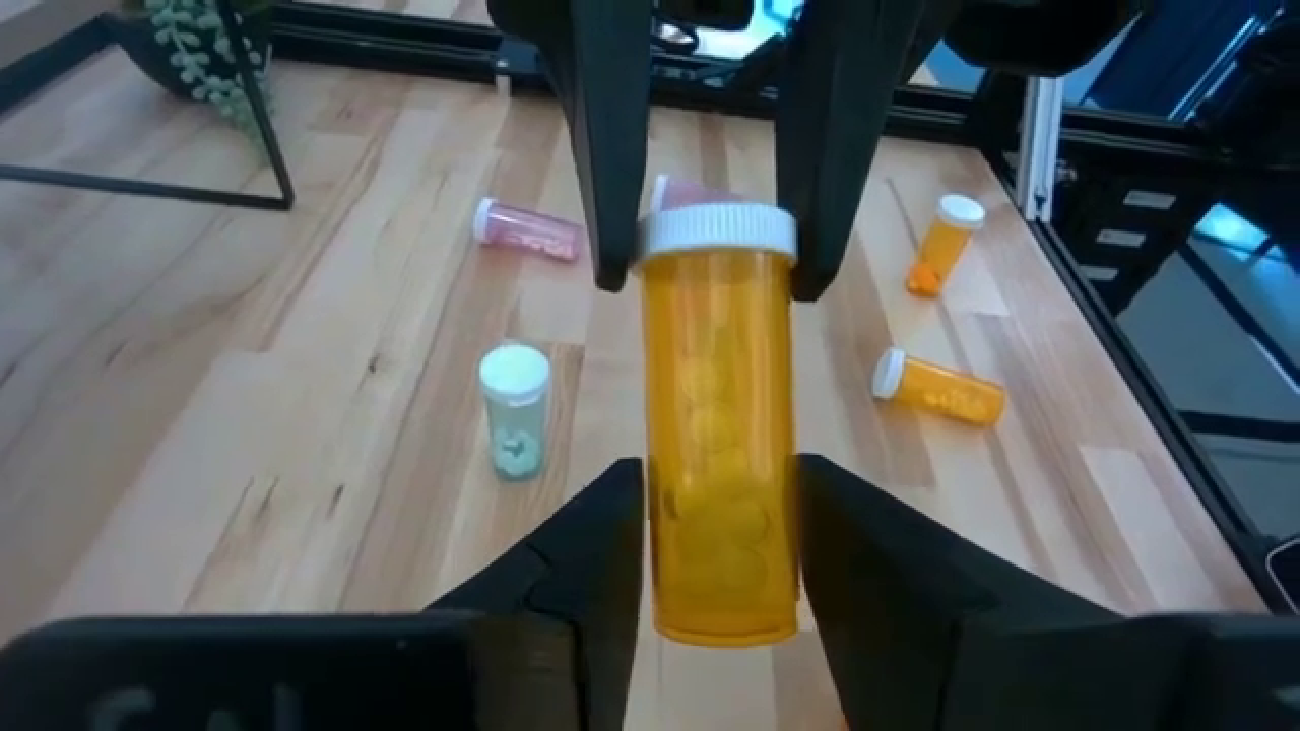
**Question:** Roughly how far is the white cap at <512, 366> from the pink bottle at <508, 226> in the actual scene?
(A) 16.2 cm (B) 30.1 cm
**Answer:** A

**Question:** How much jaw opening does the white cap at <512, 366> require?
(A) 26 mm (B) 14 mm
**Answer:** A

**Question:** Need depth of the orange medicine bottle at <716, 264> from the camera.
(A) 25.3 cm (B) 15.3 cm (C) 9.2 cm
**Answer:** C

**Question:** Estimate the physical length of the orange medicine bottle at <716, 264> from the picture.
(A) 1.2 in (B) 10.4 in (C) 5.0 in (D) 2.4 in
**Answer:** D

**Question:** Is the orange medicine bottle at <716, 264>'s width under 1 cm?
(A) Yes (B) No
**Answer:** B

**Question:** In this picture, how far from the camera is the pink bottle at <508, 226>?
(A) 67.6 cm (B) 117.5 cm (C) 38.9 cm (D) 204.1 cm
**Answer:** C

